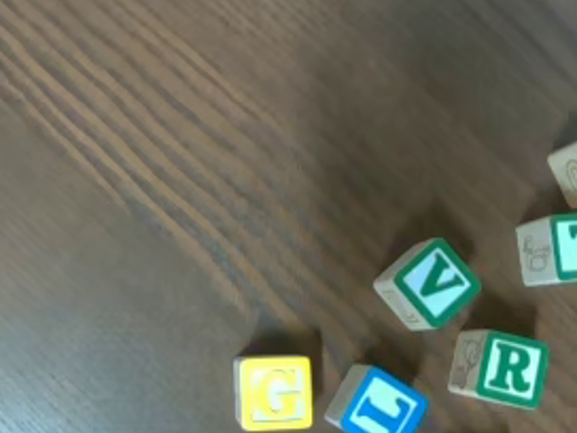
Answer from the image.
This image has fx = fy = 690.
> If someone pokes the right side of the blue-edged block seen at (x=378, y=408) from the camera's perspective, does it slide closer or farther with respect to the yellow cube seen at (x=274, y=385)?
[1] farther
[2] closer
2
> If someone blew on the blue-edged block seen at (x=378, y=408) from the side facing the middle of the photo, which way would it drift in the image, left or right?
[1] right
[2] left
1
